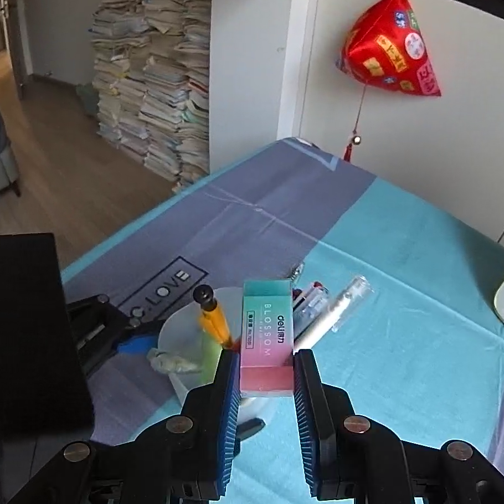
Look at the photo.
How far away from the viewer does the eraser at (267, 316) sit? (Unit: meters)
0.135 m or so.
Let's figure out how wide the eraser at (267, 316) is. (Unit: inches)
Just about 0.8 in.
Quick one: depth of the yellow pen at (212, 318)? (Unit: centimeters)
I'd say 16.3 cm.
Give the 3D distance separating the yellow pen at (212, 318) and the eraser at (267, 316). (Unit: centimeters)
I'd say 4.0 cm.
